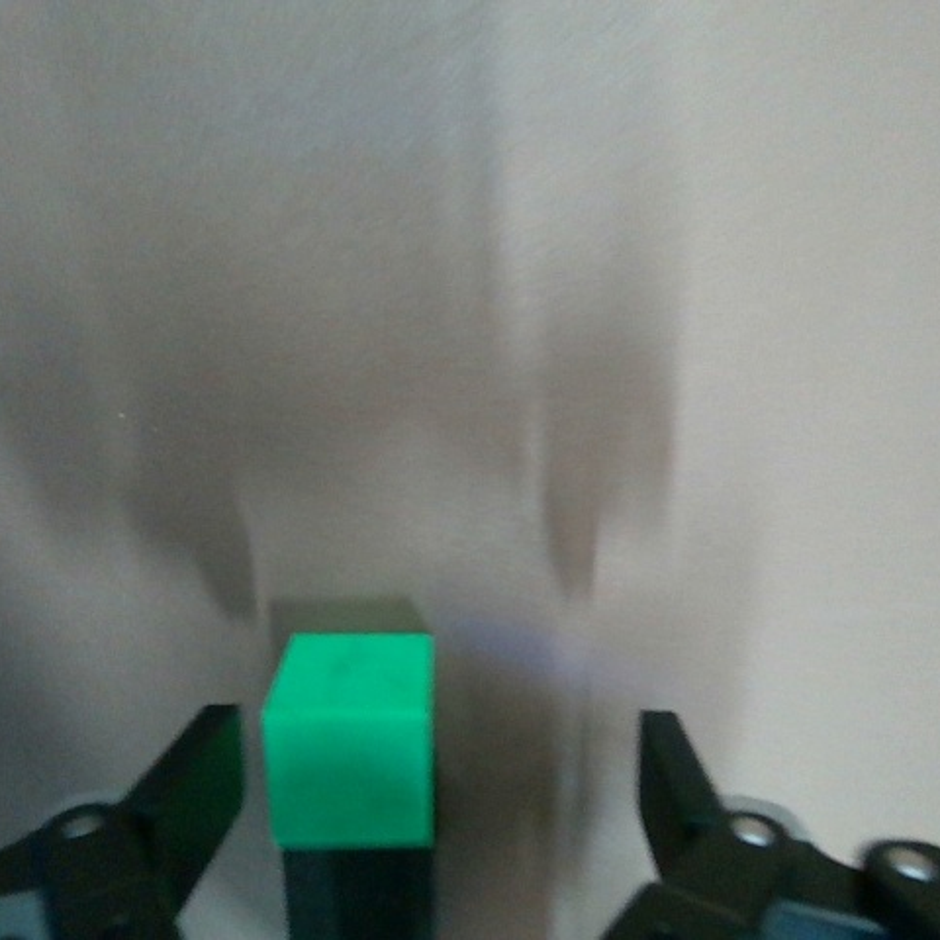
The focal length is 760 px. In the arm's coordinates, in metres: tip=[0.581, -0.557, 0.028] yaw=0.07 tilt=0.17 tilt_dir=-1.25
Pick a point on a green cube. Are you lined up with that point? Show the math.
Green cube: pixel (351, 741)
Going straight down, the gripper lands at: (442, 765)
Error right in the picture ≈ -0.017 m
Error up in the picture ≈ 0.016 m
Picture right, in the arm's axes = (cos(yaw), sin(yaw)) = (cos(0.07), sin(0.07)) = (0.998, 0.070)
Picture up, in the arm's axes = (-sin(yaw), cos(yaw)) = (-0.070, 0.998)
Move = error right × picture right + error up × picture up = -0.017 × (0.998, 0.070) + 0.016 × (-0.070, 0.998) = (-0.018, 0.015) m
Target = tip + move = (0.581, -0.557) + (-0.018, 0.015) = (0.563, -0.542) m
Length of the move = √((-0.018)² + 0.015²) = 0.023 m
Lined up (within 0.02 m)? 0.023 ≥ 0.02, so no
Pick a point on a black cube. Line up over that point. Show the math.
Black cube: pixel (357, 892)
Going straight down, the gripper lands at: (442, 765)
Error right in the picture ≈ -0.025 m
Error up in the picture ≈ -0.053 m
Picture right, in the arm's axes = (cos(yaw), sin(yaw)) = (cos(0.07), sin(0.07)) = (0.998, 0.070)
Picture up, in the arm's axes = (-sin(yaw), cos(yaw)) = (-0.070, 0.998)
Move = error right × picture right + error up × picture up = -0.025 × (0.998, 0.070) + (-0.053) × (-0.070, 0.998) = (-0.021, -0.055) m
Target = tip + move = (0.581, -0.557) + (-0.021, -0.055) = (0.560, -0.612) m
Length of the move = √((-0.021)² + (-0.055)²) = 0.059 m
Already lined up (within 0.02 m)? 0.059 ≥ 0.02, so no
